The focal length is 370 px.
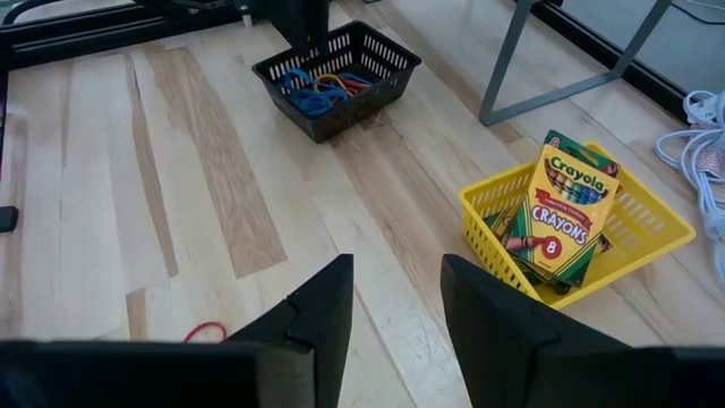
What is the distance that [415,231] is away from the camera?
34.5cm

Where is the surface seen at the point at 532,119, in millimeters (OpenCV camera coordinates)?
(203, -104, 437)

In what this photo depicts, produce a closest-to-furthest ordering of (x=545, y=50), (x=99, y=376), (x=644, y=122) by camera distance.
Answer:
(x=99, y=376) < (x=644, y=122) < (x=545, y=50)

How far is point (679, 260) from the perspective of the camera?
33.3cm

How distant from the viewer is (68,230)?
0.338 metres

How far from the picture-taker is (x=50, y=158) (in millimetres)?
388

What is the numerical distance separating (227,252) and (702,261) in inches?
17.03

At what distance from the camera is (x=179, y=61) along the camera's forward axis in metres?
0.488

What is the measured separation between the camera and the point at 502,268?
288 millimetres

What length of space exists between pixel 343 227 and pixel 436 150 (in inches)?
5.56

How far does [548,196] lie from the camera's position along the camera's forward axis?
292 millimetres

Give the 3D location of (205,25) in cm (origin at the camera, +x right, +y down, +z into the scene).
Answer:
(-23.0, -26.4, 53.2)

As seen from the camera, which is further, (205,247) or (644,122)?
(644,122)

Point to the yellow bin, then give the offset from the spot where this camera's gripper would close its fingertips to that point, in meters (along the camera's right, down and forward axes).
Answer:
(634, 227), offset (0.226, 0.000, 0.208)

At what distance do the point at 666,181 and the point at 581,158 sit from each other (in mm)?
156

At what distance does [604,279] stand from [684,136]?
28.6 centimetres

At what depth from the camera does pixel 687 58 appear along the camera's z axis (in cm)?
50.8

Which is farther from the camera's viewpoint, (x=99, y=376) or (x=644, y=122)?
(x=644, y=122)
